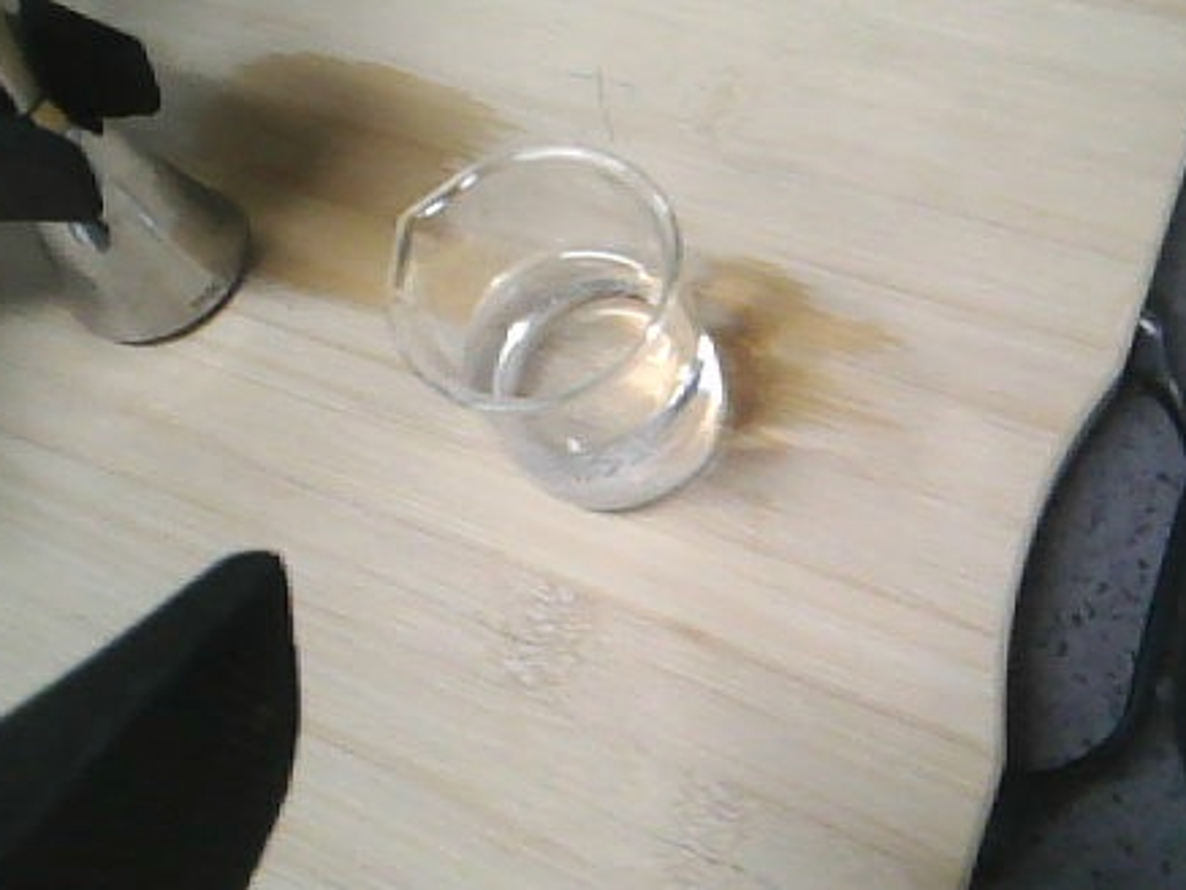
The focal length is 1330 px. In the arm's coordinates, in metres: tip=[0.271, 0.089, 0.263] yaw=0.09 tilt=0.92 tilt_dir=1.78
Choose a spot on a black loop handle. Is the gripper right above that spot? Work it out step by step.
Black loop handle: pixel (1152, 546)
Where the gripper would land: (877, 851)
Error right in the picture: about 0.055 m
Error up in the picture: about 0.053 m
Picture right, in the arm's axes = (cos(yaw), sin(yaw)) = (cos(0.09), sin(0.09)) = (0.996, 0.090)
Picture up, in the arm's axes = (-sin(yaw), cos(yaw)) = (-0.090, 0.996)
Move = error right * picture right + error up * picture up = 0.055 * (0.996, 0.090) + 0.053 * (-0.090, 0.996) = (0.050, 0.058) m
New position = tip + move = (0.271, 0.089) + (0.050, 0.058) = (0.321, 0.147) m
Length of the move = sqrt(0.050^2 + 0.058^2) = 0.077 m
Lined up (within 0.02 m)? 0.077 >= 0.02, so no
